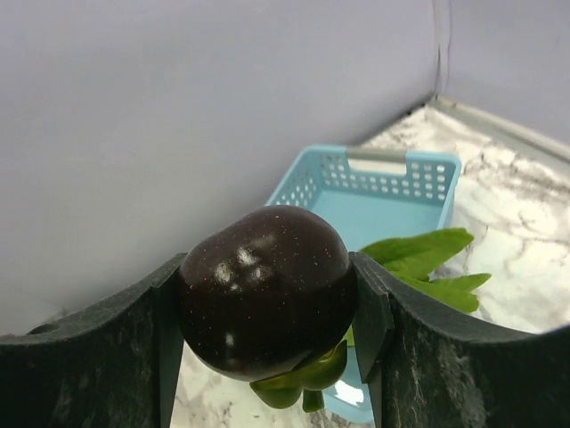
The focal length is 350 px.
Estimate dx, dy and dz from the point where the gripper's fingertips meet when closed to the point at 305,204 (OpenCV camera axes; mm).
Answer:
(35, -34, 366)

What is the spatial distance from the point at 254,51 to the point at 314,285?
42.4cm

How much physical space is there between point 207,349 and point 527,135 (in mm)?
547

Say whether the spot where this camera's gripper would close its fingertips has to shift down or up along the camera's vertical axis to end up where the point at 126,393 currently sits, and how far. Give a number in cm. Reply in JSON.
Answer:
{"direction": "down", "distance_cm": 2.2}

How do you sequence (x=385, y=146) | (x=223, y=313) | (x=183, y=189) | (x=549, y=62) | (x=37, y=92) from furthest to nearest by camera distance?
(x=385, y=146) > (x=183, y=189) > (x=549, y=62) > (x=37, y=92) > (x=223, y=313)

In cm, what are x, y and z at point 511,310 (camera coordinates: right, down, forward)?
(22.8, 9.6, 35.2)

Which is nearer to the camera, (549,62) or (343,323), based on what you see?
(343,323)

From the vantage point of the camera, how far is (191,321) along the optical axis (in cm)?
10.7

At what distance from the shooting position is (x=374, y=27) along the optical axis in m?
0.50

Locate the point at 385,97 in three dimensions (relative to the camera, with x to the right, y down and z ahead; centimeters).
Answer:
(16.5, -19.8, 58.6)

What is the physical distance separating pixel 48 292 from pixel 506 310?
0.63m

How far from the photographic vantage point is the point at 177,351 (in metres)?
0.12

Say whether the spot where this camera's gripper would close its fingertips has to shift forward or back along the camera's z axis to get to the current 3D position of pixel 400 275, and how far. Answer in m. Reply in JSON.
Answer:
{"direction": "forward", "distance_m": 0.135}

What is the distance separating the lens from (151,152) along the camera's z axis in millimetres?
479

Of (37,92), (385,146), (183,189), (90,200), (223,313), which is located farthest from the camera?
(385,146)

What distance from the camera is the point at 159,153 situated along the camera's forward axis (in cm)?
48.5

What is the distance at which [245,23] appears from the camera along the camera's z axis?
0.43 metres

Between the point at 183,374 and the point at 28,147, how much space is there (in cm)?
33.2

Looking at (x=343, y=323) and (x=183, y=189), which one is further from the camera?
(x=183, y=189)

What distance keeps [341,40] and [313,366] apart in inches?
19.08

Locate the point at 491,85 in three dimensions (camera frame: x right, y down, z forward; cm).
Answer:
(30.3, -19.3, 51.4)

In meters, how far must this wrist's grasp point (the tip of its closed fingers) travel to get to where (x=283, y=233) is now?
0.04

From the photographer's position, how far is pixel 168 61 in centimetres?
42.2

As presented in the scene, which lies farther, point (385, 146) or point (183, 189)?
point (385, 146)

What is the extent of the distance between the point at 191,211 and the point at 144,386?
1.605 feet

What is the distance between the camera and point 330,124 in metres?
0.57

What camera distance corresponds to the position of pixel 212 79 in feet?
1.49
